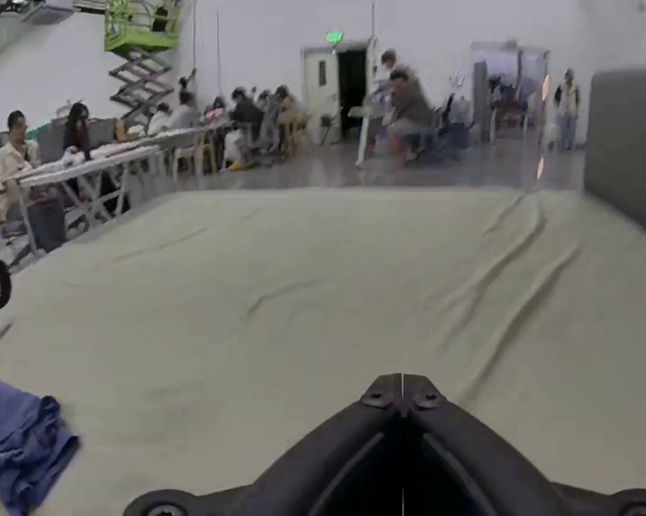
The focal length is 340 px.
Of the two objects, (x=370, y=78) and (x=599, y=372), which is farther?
(x=370, y=78)

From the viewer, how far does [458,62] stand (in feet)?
18.60

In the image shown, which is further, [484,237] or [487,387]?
[484,237]

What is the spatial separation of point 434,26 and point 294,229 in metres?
6.66

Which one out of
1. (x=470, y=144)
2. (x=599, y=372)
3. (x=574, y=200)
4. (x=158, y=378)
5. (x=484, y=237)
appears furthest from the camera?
(x=470, y=144)

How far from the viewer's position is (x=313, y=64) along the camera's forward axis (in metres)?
6.40

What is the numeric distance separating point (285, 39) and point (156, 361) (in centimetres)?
740.4

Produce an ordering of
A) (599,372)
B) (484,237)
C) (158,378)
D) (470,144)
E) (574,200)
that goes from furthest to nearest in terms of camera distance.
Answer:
(470,144) > (574,200) > (484,237) > (158,378) > (599,372)

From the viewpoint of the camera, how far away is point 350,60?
20.400ft

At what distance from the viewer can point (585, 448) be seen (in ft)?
0.87

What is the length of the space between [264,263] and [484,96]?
268.94 inches

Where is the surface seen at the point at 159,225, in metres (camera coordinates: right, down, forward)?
(-0.594, -0.106, 1.171)

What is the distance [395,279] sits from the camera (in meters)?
0.68

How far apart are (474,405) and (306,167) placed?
15.165ft

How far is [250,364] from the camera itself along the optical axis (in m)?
0.50

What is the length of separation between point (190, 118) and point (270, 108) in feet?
3.98

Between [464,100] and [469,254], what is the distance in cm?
653.3

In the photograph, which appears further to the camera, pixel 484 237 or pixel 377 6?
pixel 377 6

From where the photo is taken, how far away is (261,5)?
19.686ft

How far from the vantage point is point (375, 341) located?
51.4cm

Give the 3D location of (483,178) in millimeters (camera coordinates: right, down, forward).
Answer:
(1848, -923, 3606)

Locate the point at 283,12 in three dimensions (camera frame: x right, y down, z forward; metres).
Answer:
(-1.078, -5.015, 5.990)

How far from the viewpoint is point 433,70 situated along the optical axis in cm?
587.5
